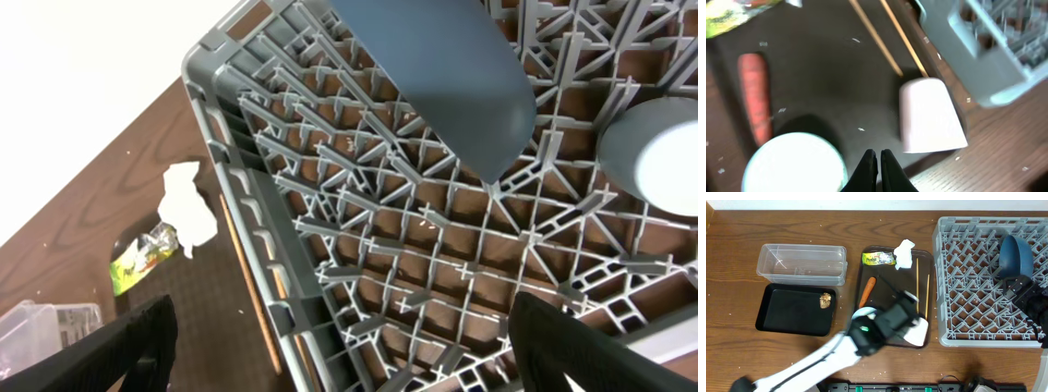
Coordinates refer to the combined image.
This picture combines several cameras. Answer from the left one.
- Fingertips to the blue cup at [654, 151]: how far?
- 22.4 cm
